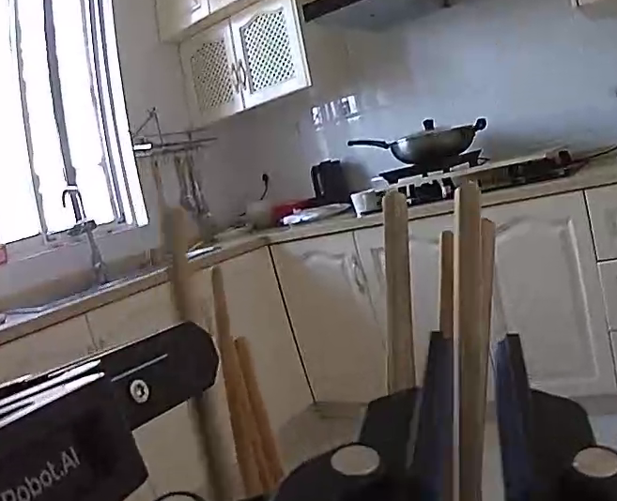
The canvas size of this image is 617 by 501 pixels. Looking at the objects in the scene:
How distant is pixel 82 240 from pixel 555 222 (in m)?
1.689

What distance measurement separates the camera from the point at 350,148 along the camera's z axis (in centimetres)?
243.6

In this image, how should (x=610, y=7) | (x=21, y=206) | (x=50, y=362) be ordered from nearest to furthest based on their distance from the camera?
1. (x=50, y=362)
2. (x=610, y=7)
3. (x=21, y=206)

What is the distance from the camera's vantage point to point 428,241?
70.57 inches

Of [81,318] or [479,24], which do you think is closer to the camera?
[81,318]

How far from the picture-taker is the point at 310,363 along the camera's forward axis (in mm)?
2229

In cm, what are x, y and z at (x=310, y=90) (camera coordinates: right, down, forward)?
(-0.7, -66.1, 237.0)

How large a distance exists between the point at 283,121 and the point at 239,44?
43.2cm

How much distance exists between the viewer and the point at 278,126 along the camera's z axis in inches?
105.33

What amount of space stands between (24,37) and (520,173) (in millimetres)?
1997

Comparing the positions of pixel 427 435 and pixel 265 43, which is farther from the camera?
pixel 265 43

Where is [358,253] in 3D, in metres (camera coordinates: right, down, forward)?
(0.168, 0.011, 1.960)

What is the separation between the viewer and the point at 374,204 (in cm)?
210.0

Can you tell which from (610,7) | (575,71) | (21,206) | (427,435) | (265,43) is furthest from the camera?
(265,43)

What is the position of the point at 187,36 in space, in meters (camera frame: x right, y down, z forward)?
(-0.601, -0.953, 2.521)

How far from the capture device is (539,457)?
0.074 m

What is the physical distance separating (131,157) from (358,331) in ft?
3.901

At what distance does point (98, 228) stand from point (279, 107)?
39.40 inches

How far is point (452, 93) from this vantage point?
2.126m

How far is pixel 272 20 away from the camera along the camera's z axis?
7.368 ft

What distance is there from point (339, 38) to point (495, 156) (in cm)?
83.3

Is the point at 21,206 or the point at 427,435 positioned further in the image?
the point at 21,206

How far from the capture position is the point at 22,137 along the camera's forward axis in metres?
2.062
